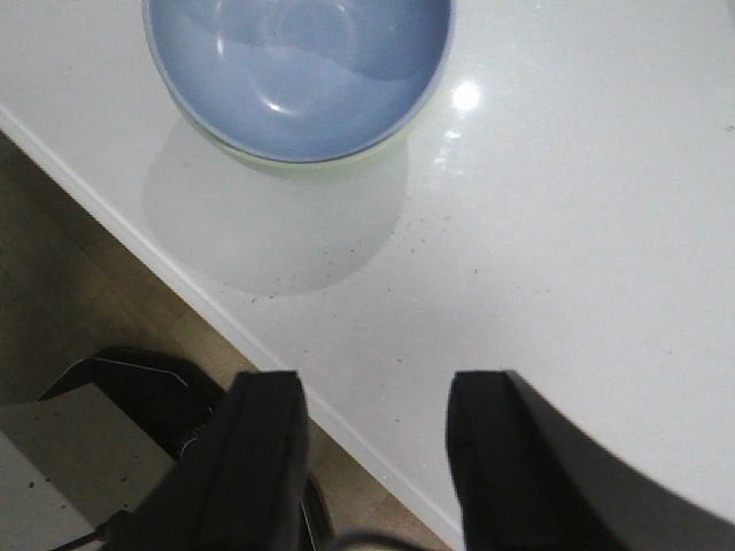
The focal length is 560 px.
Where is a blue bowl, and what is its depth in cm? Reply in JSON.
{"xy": [292, 80], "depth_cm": 30.9}
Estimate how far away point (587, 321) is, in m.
0.29
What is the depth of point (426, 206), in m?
0.31
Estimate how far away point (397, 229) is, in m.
0.31
